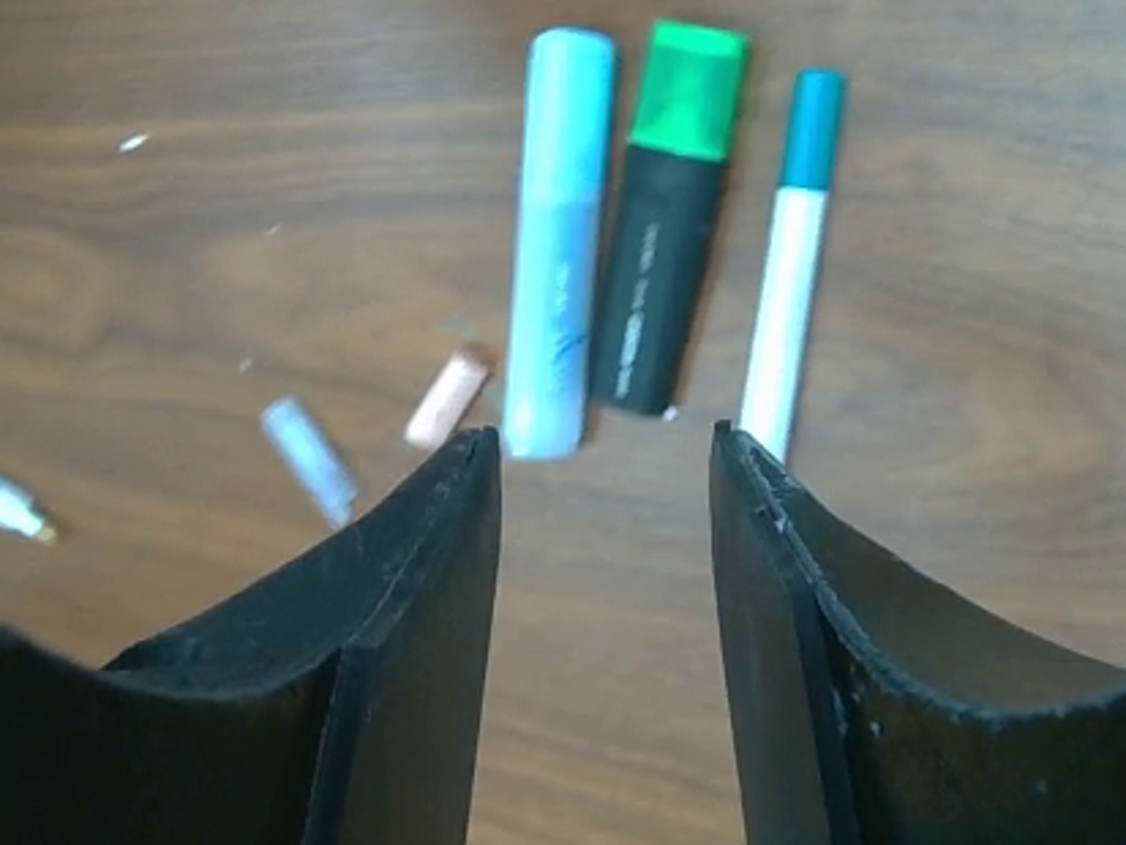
Q1. Where is the grey cap at pixel (306, 453) vertically in the frame compared to the dark pen at pixel (655, 298), up or down?
A1. down

Q2. the move from the thin white pen at pixel (778, 331) to the loose pink cap at pixel (445, 396) in camera left/right, up/down, forward/back? Measure in centimetres.
A2. left: 9.3 / down: 2.0 / forward: 4.2

Q3. To reach the grey cap at pixel (306, 453), which way would the teal cap at pixel (808, 126) need to slide across the image, right or left?
A3. left

Q4. Toward the light-blue pen at pixel (560, 276): must the teal cap at pixel (808, 126) shift left or right in the frame?
A4. left

Q5. Along the camera's axes, how far is it from the dark pen at pixel (655, 298) to the green cap at pixel (685, 88) in each of left/right, up/down and forward/back? Measure in centimetres.
A5. right: 0.7 / up: 5.4 / back: 1.2

Q6. The loose pink cap at pixel (445, 396) won't move. To reach it, does the teal cap at pixel (808, 126) go up or down in the image?
A6. down

Q7. Take the green cap at pixel (685, 88) as the reference point: in the frame, is the light-blue pen at pixel (560, 276) up or down from it?
A7. down

